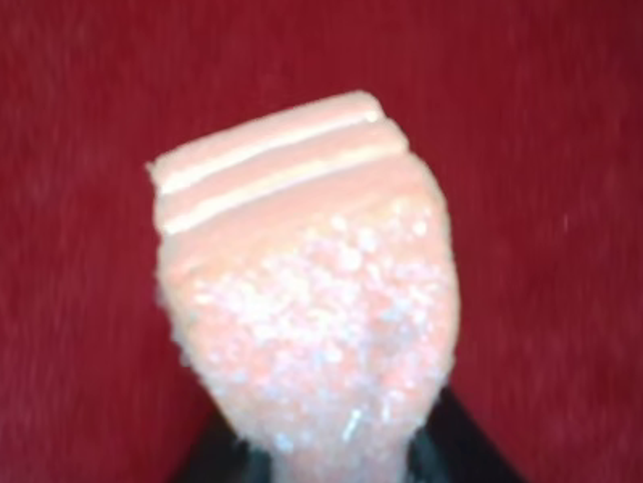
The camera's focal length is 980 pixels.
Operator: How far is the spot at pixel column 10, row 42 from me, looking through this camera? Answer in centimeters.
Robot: About 20.4 centimeters.
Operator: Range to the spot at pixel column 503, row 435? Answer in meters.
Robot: About 0.250 meters.
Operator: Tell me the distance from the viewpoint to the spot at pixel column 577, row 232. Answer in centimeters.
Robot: About 24.9 centimeters.
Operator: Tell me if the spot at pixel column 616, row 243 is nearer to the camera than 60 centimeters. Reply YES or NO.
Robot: YES.
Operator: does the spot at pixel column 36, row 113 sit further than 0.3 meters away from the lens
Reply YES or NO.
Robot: NO.
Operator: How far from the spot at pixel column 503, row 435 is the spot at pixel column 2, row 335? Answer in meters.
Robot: About 0.124 meters.
